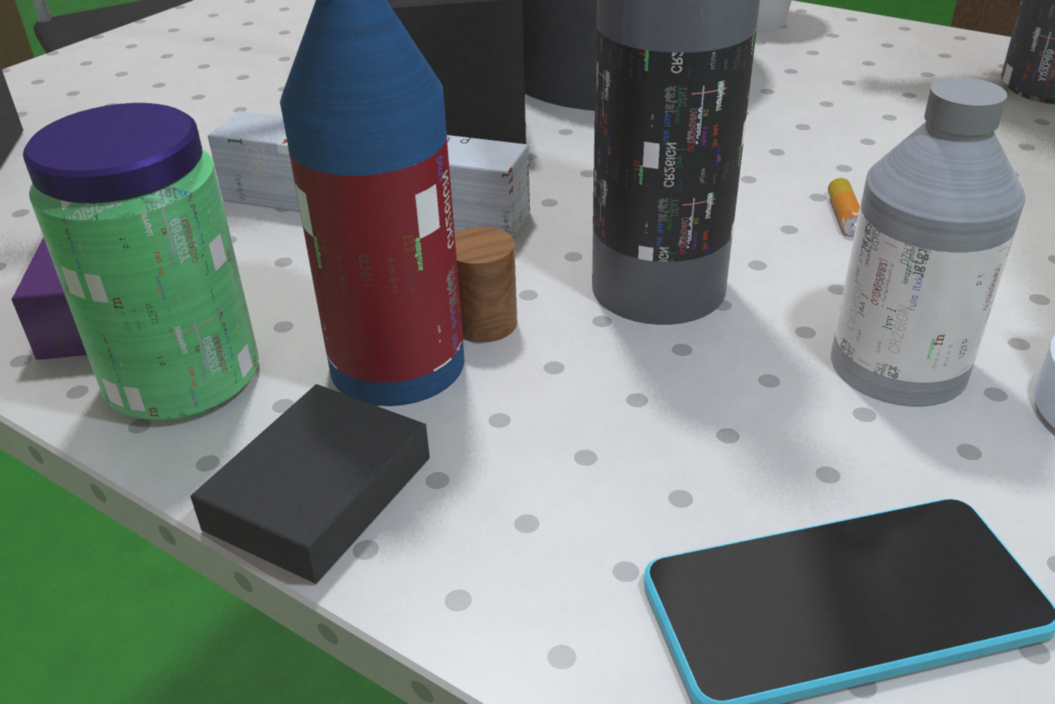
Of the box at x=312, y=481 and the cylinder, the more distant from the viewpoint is the cylinder.
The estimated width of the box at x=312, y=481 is 8.5 cm.
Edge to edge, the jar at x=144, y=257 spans 7.5 cm.
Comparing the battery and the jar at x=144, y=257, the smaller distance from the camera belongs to the jar.
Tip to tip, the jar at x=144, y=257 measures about 14.7 cm.
